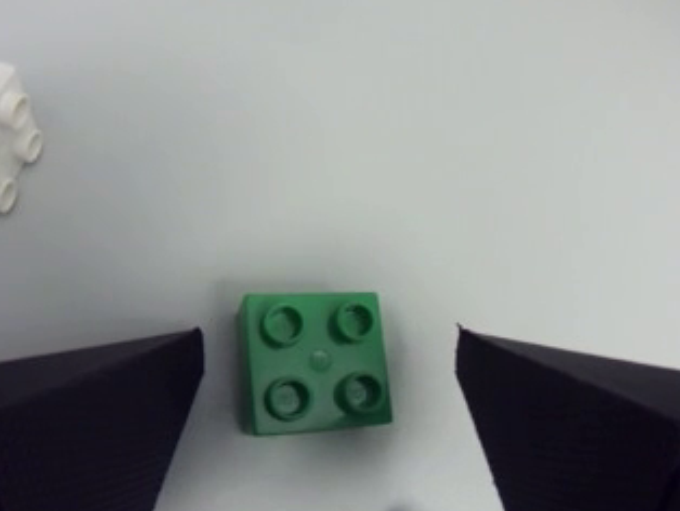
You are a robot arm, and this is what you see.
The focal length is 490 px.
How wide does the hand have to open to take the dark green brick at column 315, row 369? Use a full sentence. A gripper closing on the dark green brick at column 315, row 369 needs an opening of about 0.031 m.
